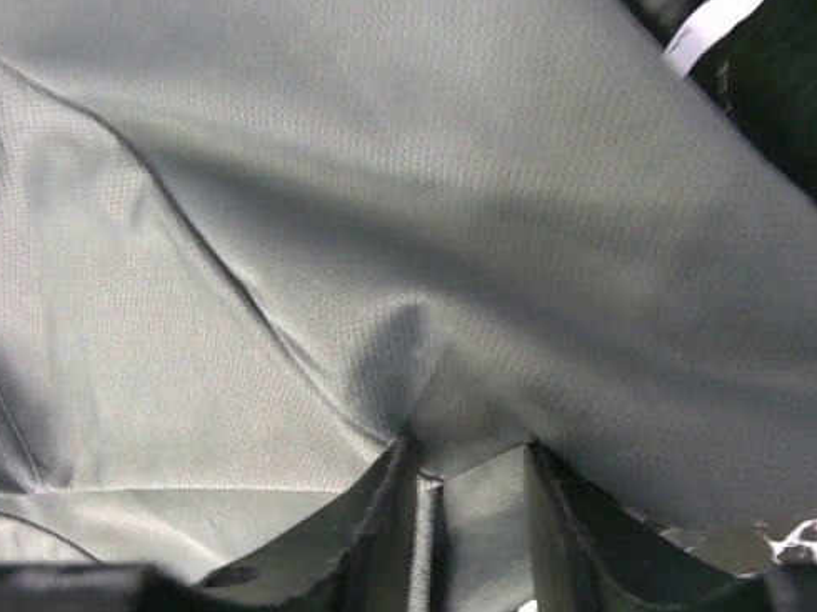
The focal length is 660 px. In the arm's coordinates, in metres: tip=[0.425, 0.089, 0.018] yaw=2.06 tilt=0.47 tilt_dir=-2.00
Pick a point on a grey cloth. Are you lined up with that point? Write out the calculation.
Grey cloth: pixel (275, 214)
Spot straight below the gripper: (474, 442)
Gap right in the image ≈ -0.046 m
Gap up in the image ≈ 0.050 m
Image right, in the arm's axes = (cos(yaw), sin(yaw)) = (cos(2.06), sin(2.06)) = (-0.470, 0.883)
Image up, in the arm's axes = (-sin(yaw), cos(yaw)) = (-0.883, -0.470)
Move = gap right * image right + gap up * image up = -0.046 * (-0.470, 0.883) + 0.050 * (-0.883, -0.470) = (-0.023, -0.064) m
New position = tip + move = (0.425, 0.089) + (-0.023, -0.064) = (0.402, 0.025) m
Length of the move = sqrt((-0.023)^2 + (-0.064)^2) = 0.068 m
Lined up (within 0.02 m)? 0.068 >= 0.02, so no
